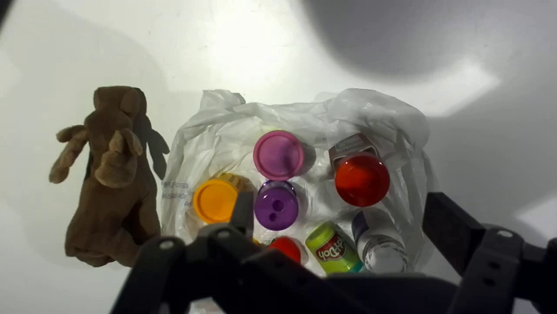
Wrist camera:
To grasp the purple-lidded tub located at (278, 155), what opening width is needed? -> 5.1 centimeters
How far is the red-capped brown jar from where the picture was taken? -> 25.4 centimeters
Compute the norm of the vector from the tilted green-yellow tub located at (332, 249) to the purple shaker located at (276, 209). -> 8.1 centimeters
